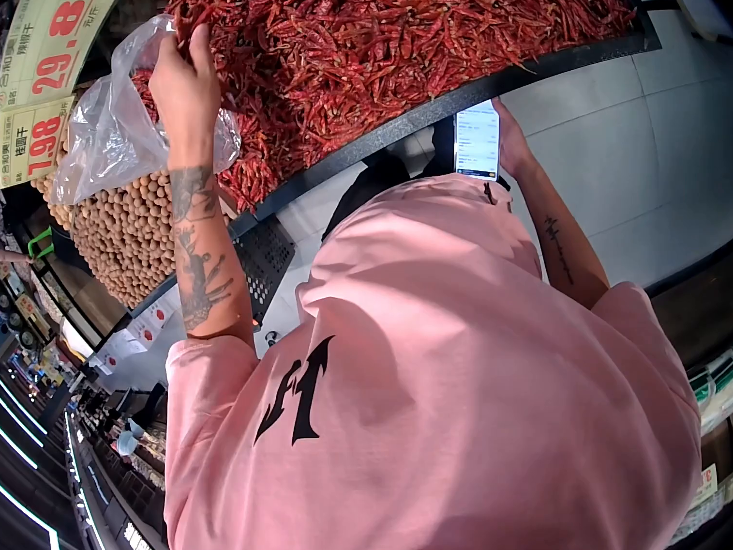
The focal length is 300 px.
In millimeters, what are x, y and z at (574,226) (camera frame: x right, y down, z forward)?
(287, -65, 331)

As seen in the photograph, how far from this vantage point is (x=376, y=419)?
0.536 ft

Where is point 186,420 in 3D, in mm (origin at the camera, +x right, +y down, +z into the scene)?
(-165, 137, 215)

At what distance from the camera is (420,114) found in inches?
13.50

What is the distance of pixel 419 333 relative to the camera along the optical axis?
0.678ft

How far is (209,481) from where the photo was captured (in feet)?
0.51

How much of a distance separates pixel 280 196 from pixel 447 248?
31.1 centimetres

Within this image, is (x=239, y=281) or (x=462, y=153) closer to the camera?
(x=239, y=281)

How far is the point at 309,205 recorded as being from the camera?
1536 millimetres

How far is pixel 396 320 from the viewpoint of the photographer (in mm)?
226

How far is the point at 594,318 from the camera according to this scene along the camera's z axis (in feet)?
0.57

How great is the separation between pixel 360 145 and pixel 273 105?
0.433 feet

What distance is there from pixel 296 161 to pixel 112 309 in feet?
8.09

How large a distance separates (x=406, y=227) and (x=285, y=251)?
123.9 cm

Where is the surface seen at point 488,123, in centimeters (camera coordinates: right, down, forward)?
(20.2, -24.4, 40.9)

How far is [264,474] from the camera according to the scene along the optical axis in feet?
0.48

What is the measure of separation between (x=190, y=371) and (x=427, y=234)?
27.4cm

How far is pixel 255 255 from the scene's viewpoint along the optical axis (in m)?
1.27

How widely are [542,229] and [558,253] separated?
46 millimetres
